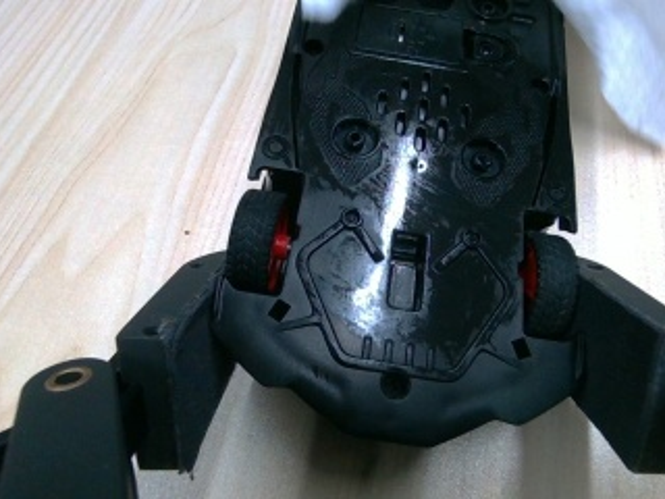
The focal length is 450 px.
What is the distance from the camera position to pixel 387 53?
9.2cm

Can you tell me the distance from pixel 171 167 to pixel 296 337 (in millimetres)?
93

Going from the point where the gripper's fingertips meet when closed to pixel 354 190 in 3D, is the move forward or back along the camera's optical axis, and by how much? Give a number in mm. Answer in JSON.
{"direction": "back", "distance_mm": 30}

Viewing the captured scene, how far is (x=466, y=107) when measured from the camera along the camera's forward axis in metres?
0.09

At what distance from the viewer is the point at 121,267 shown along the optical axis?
0.13 meters

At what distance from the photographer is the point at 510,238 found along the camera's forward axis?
80 mm

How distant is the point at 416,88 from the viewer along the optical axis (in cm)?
8.9

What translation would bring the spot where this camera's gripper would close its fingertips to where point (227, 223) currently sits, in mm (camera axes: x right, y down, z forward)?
(-44, -15, 19)

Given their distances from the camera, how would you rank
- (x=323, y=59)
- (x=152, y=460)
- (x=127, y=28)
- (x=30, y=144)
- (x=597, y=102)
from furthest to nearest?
(x=127, y=28) > (x=30, y=144) > (x=597, y=102) > (x=323, y=59) > (x=152, y=460)

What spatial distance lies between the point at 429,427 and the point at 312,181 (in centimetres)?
4.7

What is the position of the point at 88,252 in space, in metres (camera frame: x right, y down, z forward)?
(-0.072, 0.001, 0.136)

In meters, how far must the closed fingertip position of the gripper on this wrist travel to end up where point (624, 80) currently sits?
0.08

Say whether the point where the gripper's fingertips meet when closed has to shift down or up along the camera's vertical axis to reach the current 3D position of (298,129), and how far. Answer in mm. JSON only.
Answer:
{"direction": "up", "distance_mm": 31}

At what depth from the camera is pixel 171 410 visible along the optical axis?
67 millimetres

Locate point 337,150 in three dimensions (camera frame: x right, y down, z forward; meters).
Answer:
(0.001, -0.019, 0.086)

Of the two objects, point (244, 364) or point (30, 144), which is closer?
point (244, 364)

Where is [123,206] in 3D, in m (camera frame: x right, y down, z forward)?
(-0.065, -0.013, 0.142)

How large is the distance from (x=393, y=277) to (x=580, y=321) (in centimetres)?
3.4

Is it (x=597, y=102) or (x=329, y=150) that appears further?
(x=597, y=102)

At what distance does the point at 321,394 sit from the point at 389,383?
1.1 centimetres

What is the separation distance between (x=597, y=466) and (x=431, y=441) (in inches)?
1.80

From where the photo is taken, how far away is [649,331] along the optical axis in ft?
0.20

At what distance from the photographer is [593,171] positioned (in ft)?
0.39

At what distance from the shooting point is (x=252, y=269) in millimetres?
80

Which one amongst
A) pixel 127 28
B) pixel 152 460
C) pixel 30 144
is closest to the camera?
pixel 152 460

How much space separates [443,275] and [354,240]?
17mm

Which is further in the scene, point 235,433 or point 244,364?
point 235,433
